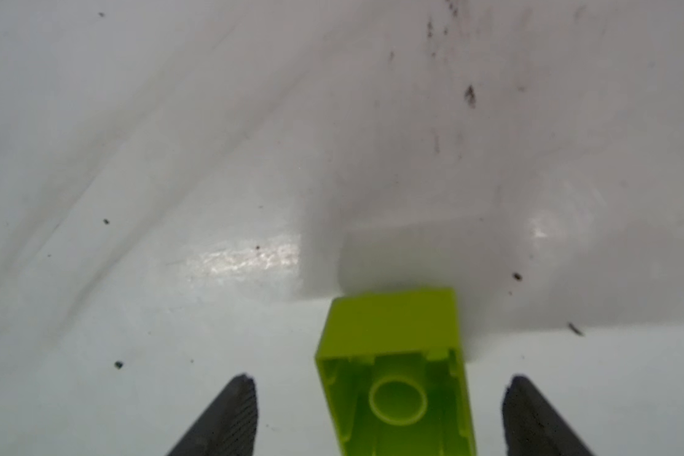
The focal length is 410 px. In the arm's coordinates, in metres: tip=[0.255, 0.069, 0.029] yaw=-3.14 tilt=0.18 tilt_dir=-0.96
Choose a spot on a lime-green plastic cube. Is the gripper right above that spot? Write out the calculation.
Lime-green plastic cube: pixel (389, 348)
Where the gripper would land: (381, 405)
Offset right in the picture ≈ 0.001 m
Offset up in the picture ≈ 0.015 m
Picture right, in the arm's axes = (cos(yaw), sin(yaw)) = (cos(-3.14), sin(-3.14)) = (-1.000, -0.002)
Picture up, in the arm's axes = (-sin(yaw), cos(yaw)) = (0.002, -1.000)
Move = offset right · picture right + offset up · picture up = 0.001 · (-1.000, -0.002) + 0.015 · (0.002, -1.000) = (-0.001, -0.015) m
Target = tip + move = (0.255, 0.069) + (-0.001, -0.015) = (0.254, 0.054) m
Distance to move = √((-0.001)² + (-0.015)²) = 0.015 m
Lined up (within 0.02 m)? 0.015 < 0.02, so yes
